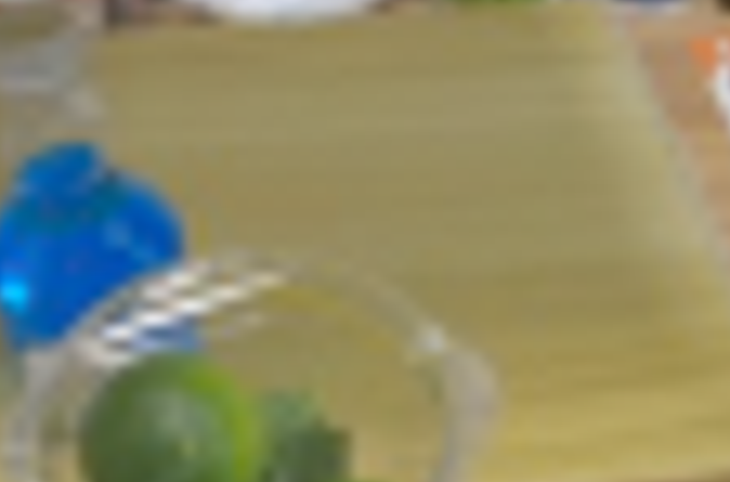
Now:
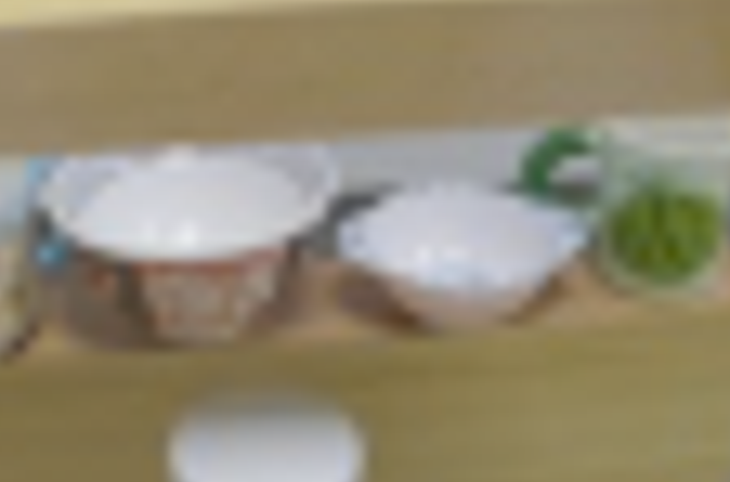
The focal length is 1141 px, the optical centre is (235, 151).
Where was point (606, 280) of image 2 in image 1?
[444, 15]
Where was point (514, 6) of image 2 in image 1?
out of view
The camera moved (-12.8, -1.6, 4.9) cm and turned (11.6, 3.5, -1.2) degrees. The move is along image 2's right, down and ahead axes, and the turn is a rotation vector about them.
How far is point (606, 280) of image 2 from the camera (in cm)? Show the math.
Same point in image 1: (444, 15)
Lens distortion: too large to triangulate
Depth ~ 62.6 cm
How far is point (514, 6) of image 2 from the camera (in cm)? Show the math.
Same point in image 1: out of view, so can't triangulate
Depth ~ 8.0 cm
